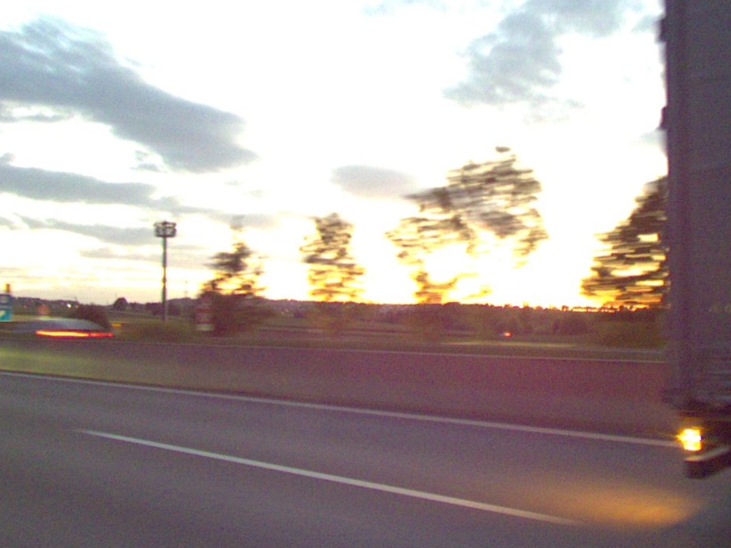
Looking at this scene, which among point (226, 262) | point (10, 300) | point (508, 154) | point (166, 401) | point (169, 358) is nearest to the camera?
point (166, 401)

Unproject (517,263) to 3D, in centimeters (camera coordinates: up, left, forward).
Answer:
(46, -699, 3620)

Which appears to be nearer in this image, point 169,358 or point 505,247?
point 169,358

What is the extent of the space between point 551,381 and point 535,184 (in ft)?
85.0

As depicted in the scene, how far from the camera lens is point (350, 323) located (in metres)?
44.9

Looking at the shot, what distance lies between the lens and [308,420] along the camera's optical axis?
36.1 ft

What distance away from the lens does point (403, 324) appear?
40354 millimetres

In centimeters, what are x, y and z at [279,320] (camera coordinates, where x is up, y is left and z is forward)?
(-300, 561, 5165)

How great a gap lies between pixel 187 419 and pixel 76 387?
6.26m

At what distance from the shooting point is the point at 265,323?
167ft

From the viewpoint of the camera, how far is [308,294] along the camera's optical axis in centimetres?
4615

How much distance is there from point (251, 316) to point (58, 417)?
3924cm

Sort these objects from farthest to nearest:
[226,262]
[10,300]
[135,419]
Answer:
[10,300]
[226,262]
[135,419]

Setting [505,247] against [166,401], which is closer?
[166,401]

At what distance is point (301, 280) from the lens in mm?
46830

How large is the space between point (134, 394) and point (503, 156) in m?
25.7

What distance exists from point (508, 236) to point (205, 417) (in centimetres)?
2679

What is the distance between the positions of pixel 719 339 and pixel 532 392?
534cm

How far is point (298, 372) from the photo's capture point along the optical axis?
13.4 m

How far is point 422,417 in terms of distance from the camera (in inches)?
437

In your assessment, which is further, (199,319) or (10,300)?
(10,300)

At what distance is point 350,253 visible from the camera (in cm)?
4586

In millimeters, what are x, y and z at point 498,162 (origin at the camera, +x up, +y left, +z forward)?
(5040, -6216, 36873)
